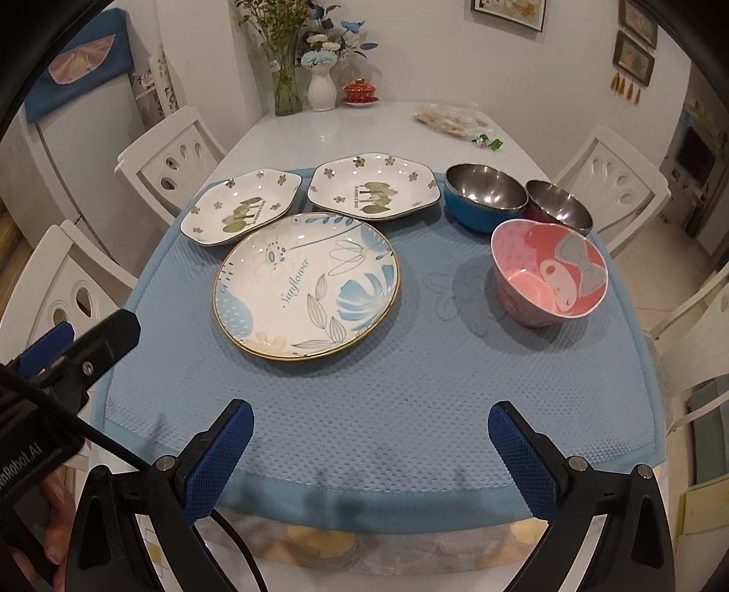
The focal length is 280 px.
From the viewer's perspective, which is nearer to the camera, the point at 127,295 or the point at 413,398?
the point at 413,398

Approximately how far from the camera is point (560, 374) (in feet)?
0.797

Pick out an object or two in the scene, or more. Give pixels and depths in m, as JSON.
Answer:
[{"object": "red lidded cup", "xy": [359, 91], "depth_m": 0.647}, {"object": "blue mat", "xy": [364, 410], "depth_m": 0.234}, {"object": "blue steel bowl", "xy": [482, 195], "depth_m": 0.351}, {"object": "white vase", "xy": [322, 89], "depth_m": 0.627}, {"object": "pink cartoon bowl", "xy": [549, 273], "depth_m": 0.292}, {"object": "dark red steel bowl", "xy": [560, 207], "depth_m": 0.330}]

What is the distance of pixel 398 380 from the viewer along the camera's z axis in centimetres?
24.9

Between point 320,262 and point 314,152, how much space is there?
13.80 inches

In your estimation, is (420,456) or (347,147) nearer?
(420,456)

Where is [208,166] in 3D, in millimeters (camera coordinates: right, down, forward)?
(-431, -426, 589)

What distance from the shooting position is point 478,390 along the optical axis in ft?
0.790

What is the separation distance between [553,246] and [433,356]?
207mm

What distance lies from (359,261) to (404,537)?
0.285 m

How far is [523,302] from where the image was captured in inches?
8.93

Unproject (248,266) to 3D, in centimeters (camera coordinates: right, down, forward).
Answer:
(-14.1, -6.7, 30.9)

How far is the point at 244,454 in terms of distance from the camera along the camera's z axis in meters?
0.211

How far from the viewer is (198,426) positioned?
22.2cm

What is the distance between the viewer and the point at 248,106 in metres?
0.614

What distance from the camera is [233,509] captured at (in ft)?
0.603

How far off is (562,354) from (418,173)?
1.090 feet

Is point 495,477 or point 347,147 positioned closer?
point 495,477
